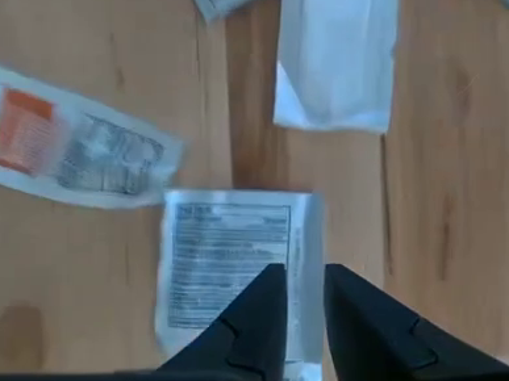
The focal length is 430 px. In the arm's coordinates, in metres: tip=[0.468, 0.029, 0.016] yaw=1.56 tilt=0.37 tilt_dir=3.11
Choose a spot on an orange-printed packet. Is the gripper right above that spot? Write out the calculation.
Orange-printed packet: pixel (58, 138)
Going straight down, the gripper lands at: (304, 269)
Error right in the image ≈ -0.071 m
Error up in the image ≈ 0.037 m
Image right, in the arm's axes = (cos(yaw), sin(yaw)) = (cos(1.56), sin(1.56)) = (0.011, 1.000)
Image up, in the arm's axes = (-sin(yaw), cos(yaw)) = (-1.000, 0.011)
Move = error right × image right + error up × image up = -0.071 × (0.011, 1.000) + 0.037 × (-1.000, 0.011) = (-0.038, -0.071) m
New position = tip + move = (0.468, 0.029) + (-0.038, -0.071) = (0.430, -0.042) m
Distance to move = √((-0.038)² + (-0.071)²) = 0.081 m
Lined up (within 0.02 m)? 0.081 ≥ 0.02, so no
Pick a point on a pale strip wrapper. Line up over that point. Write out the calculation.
Pale strip wrapper: pixel (334, 49)
Going straight down, the gripper lands at: (304, 269)
Error right in the image ≈ 0.007 m
Error up in the image ≈ 0.064 m
Image right, in the arm's axes = (cos(yaw), sin(yaw)) = (cos(1.56), sin(1.56)) = (0.011, 1.000)
Image up, in the arm's axes = (-sin(yaw), cos(yaw)) = (-1.000, 0.011)
Move = error right × image right + error up × image up = 0.007 × (0.011, 1.000) + 0.064 × (-1.000, 0.011) = (-0.064, 0.008) m
New position = tip + move = (0.468, 0.029) + (-0.064, 0.008) = (0.404, 0.037) m
Distance to move = √((-0.064)² + 0.008²) = 0.064 m
Lined up before the move (within 0.02 m)? 0.064 ≥ 0.02, so no
